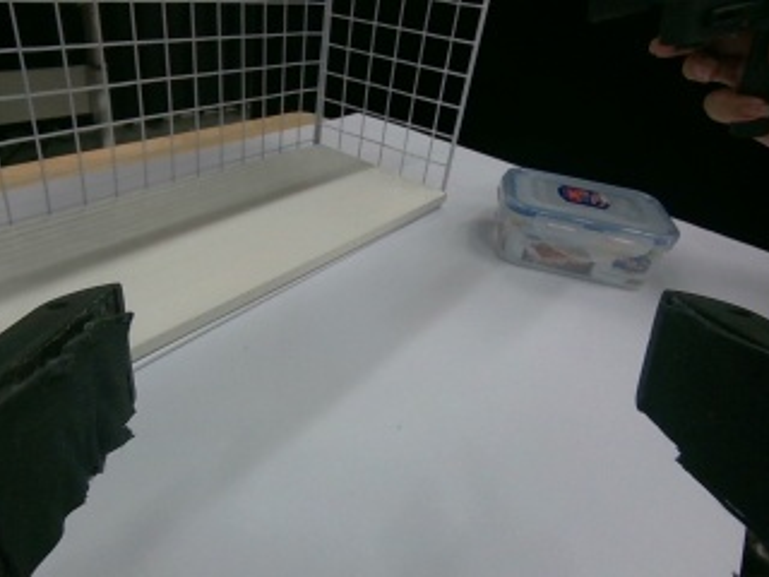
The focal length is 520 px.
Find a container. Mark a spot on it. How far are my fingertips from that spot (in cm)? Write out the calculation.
Where the fingertips would meet: pixel (381, 323), depth ~ 11.4 cm
Container: pixel (587, 224), depth ~ 37.2 cm
Ahead = object depth - fingertip depth = 37.2 - 11.4 = 25.8 cm
Right of the fingertips ~ 17.0 cm
Down from the fingertips ~ -5.3 cm
Distance = sqrt(ahead**2 + right**2 + down**2) = sqrt(25.8**2 + 17.0**2 + (-5.3)**2) = 31.3 cm
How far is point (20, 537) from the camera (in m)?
0.06
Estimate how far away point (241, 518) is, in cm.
20.5
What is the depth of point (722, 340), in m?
0.08
